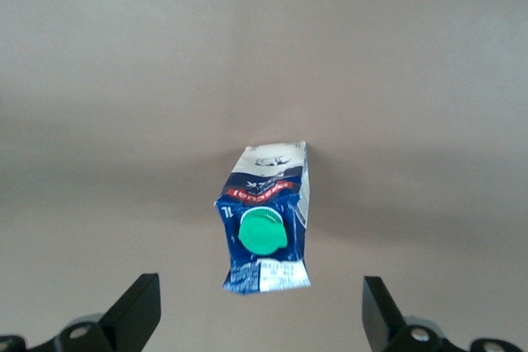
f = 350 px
fingertip-to-green cap lateral offset: Left 0.6 cm.
tool tip to the green cap along axis: 8.1 cm.
